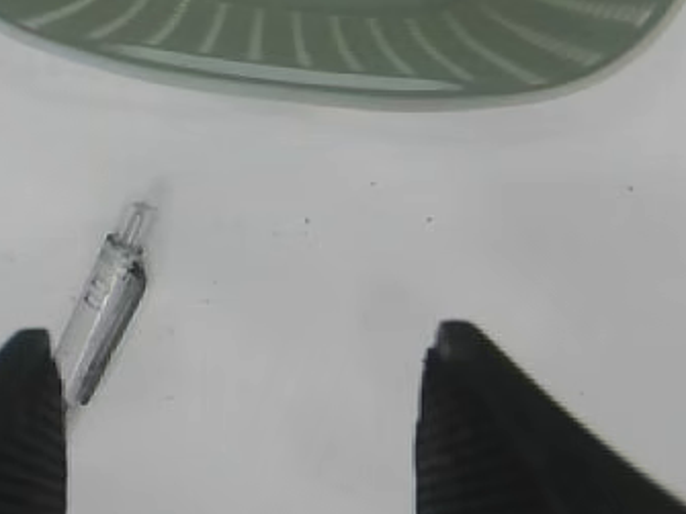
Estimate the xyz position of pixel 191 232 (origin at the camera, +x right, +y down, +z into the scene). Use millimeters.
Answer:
(-43, -7, 281)

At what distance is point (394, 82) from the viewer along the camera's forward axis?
18.6 centimetres

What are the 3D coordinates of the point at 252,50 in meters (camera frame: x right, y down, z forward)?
(-0.019, -0.043, 0.206)

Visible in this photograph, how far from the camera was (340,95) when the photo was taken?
178mm

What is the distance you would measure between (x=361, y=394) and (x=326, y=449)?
0.064ft

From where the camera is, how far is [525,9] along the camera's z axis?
235 millimetres

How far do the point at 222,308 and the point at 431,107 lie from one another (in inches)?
4.97

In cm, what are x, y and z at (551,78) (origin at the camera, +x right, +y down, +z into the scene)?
(3.9, -3.3, 18.9)

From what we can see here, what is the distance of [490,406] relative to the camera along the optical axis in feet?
0.32

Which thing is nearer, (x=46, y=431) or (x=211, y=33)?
(x=46, y=431)

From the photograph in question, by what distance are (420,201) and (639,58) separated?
0.07 m

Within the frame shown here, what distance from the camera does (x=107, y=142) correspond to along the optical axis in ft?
0.90

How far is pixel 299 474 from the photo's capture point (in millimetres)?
301

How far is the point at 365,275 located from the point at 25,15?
13.5 centimetres

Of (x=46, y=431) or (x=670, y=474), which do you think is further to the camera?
(x=670, y=474)

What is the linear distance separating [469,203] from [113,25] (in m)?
0.12

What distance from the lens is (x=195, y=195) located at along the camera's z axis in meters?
0.28

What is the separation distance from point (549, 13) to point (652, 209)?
0.09 metres

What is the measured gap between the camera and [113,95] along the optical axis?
0.27 m

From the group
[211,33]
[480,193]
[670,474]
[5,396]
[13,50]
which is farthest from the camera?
[670,474]

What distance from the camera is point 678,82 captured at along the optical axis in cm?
28.1

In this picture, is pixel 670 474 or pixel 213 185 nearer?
pixel 213 185

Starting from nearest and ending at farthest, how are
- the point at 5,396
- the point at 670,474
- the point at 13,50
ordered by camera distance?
the point at 5,396 < the point at 13,50 < the point at 670,474
